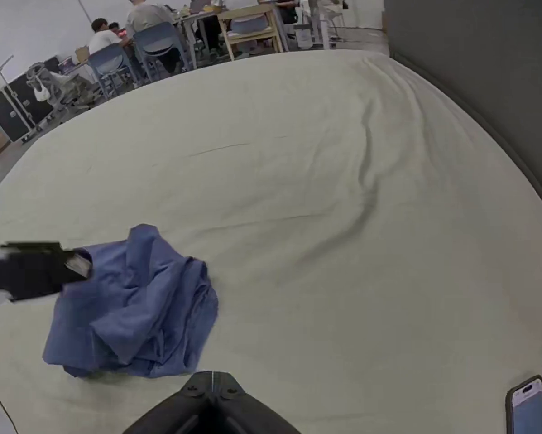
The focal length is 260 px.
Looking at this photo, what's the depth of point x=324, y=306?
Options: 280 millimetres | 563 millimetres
280 millimetres

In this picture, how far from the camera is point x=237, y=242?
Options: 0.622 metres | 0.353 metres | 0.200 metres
0.353 metres

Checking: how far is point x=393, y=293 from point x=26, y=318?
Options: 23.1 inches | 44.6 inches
23.1 inches

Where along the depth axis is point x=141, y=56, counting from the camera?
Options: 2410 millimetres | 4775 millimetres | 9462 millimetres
2410 millimetres

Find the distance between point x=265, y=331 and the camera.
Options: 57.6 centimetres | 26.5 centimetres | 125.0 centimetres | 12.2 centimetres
26.5 centimetres

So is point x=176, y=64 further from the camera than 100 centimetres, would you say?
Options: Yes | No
Yes

